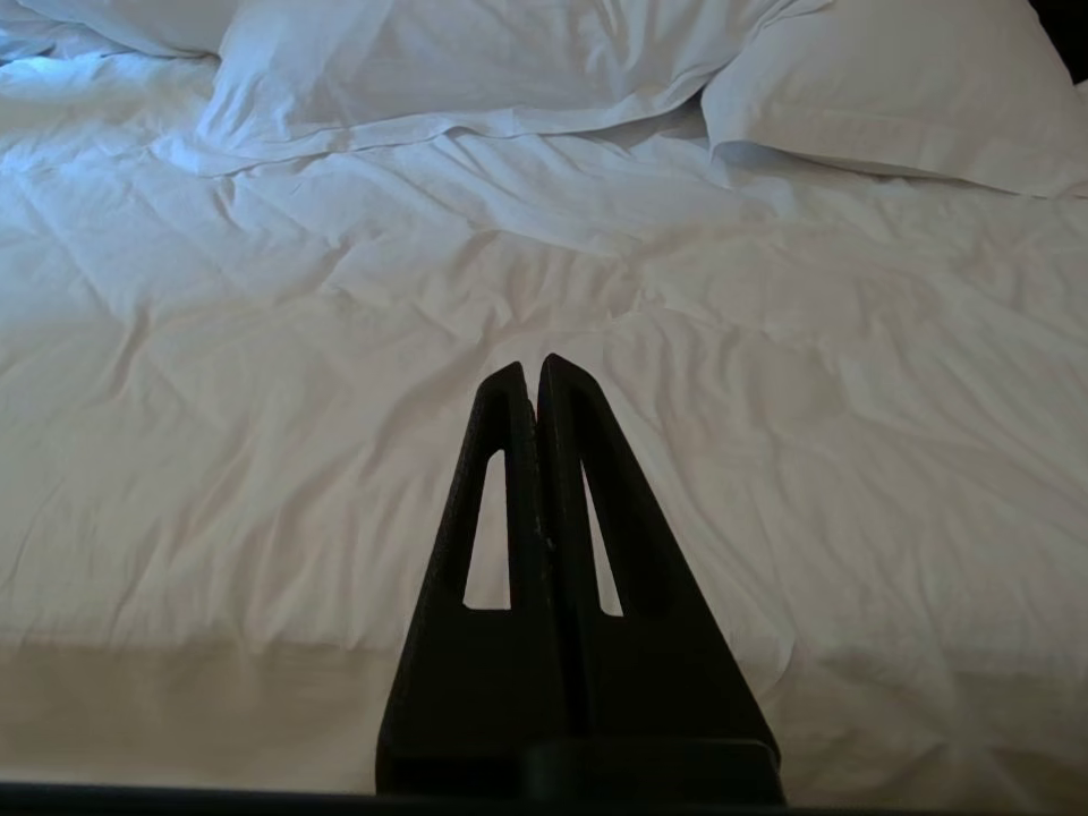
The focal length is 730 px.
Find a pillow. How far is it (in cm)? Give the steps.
Location: (882, 86)
Endpoints: (738, 56), (1082, 105)
Size in pixels = √((1082 − 738)² + (105 − 56)²) = 347 px
Actual size ≈ 38.0 cm
Depth = focal length × actual size / size in pixels = 730 × 38.0 / 347 = 79.9 cm
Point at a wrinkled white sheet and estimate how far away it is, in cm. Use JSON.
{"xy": [111, 366], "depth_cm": 60.4}
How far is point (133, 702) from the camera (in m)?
0.495
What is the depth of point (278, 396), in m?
0.569
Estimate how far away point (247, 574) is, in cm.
46.8
